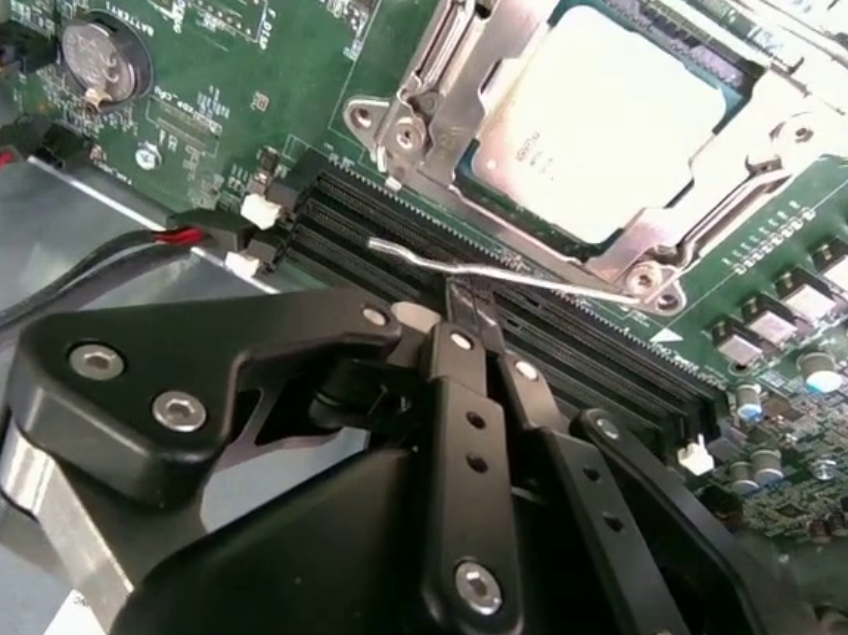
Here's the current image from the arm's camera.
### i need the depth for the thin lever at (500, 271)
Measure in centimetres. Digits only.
16.1

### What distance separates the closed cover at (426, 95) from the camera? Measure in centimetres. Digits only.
13.2

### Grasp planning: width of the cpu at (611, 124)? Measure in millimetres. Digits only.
42

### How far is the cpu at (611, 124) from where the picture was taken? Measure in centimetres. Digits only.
12.2

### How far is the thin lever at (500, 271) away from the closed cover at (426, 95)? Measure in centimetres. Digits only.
5.2

